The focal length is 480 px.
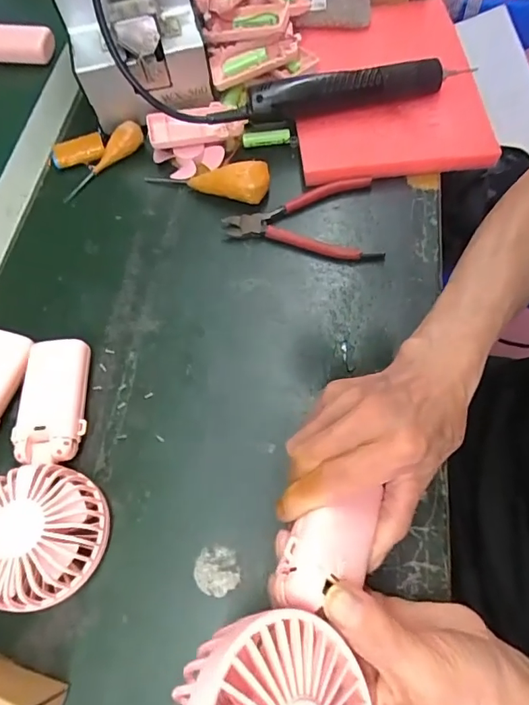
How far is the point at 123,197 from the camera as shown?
47.4 cm

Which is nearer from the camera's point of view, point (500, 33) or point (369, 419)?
point (369, 419)

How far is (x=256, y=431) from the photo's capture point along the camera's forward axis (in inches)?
14.79

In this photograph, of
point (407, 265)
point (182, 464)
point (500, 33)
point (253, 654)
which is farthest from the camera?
point (500, 33)

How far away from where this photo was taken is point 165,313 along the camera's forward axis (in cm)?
42.4

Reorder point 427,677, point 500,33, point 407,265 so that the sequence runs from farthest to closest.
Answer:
1. point 500,33
2. point 407,265
3. point 427,677

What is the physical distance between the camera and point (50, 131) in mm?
510

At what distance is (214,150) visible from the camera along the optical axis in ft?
1.566

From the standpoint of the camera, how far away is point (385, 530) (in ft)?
0.916

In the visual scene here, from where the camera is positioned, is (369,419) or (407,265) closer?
(369,419)

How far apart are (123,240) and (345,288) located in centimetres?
21.7

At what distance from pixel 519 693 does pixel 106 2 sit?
0.588m

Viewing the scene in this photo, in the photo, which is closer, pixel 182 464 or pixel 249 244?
pixel 182 464

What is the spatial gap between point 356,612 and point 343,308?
24.7 centimetres

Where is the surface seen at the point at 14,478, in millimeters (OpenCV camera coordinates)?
(-171, 86, 342)

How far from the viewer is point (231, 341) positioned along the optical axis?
0.412m

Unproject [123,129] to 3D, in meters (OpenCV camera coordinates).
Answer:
(-0.140, -0.224, 0.470)

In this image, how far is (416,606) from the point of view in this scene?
0.288 meters

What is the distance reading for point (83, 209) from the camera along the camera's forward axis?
18.42 inches

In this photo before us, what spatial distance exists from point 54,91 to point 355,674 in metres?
0.559

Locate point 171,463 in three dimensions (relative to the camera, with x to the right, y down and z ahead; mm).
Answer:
(-70, 84, 373)

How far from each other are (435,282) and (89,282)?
0.314 m

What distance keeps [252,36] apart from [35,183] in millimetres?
266
